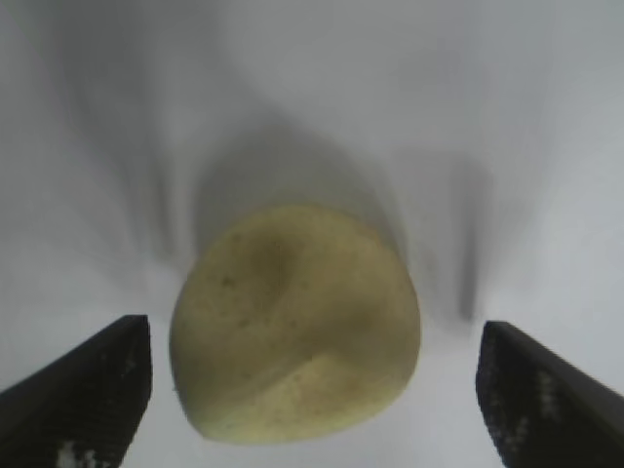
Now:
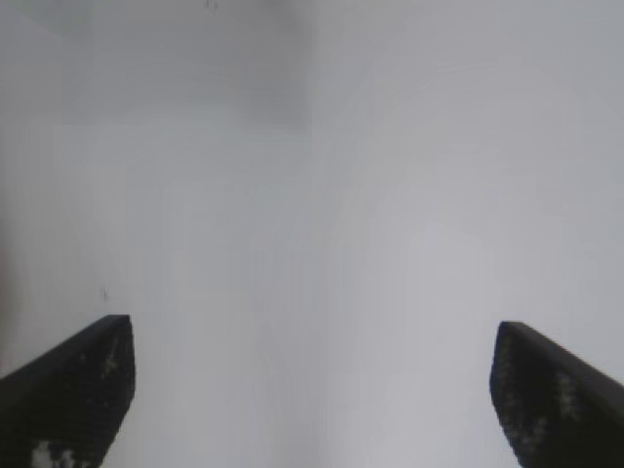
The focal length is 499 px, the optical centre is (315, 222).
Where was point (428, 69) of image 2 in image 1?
out of view
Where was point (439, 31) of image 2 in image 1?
out of view
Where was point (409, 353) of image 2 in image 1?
[539, 277]
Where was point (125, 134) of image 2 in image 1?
out of view
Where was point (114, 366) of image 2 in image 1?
on the gripper
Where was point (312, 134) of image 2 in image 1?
out of view
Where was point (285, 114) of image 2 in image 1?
out of view
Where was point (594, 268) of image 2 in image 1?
out of view
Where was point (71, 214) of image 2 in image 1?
out of view
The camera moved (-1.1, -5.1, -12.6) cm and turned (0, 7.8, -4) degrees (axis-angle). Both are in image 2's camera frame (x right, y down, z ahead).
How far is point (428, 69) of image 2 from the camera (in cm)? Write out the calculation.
In image 1: out of view, so can't triangulate
Depth ≈ 23.5 cm
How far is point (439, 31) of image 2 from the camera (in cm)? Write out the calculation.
In image 1: out of view, so can't triangulate
Depth ≈ 23.2 cm
